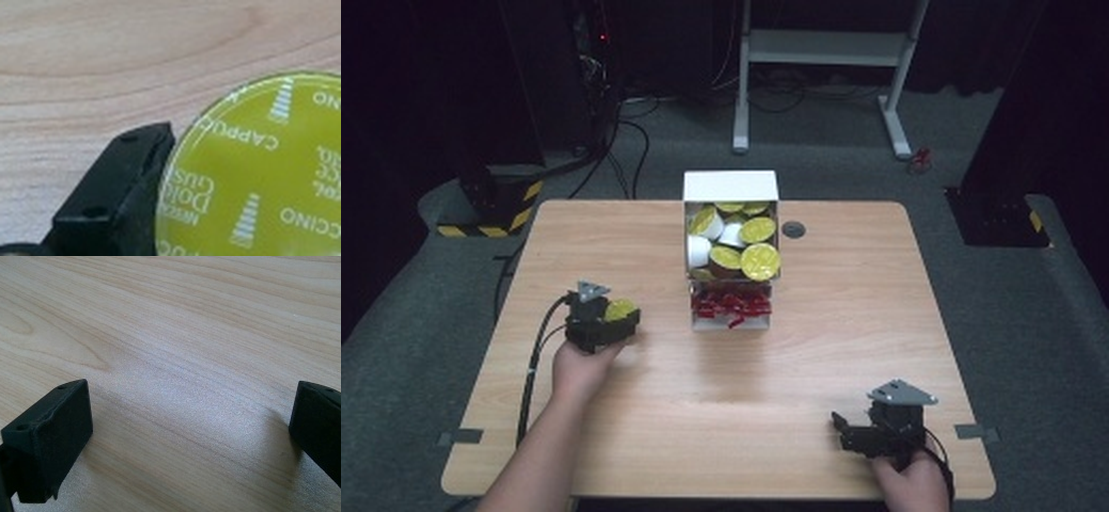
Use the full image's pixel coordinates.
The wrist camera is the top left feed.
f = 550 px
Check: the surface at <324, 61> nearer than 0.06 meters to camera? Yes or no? no
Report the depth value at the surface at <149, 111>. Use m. 0.150 meters, roughly.
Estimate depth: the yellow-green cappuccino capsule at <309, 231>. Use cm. The depth is 8.2 centimeters.
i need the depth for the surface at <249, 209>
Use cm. The depth is 8.4 centimeters.
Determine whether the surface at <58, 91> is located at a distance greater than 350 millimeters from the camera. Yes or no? no
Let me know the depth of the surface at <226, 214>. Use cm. Roughly 8.5 centimeters.
